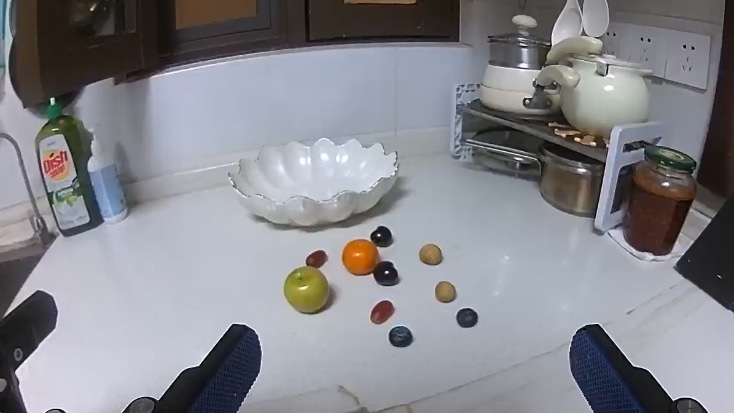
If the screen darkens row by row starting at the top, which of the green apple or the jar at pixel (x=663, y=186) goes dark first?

the jar

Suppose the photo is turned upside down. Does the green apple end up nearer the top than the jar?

yes

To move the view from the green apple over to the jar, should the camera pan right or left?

right

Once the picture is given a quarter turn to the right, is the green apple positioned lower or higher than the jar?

higher

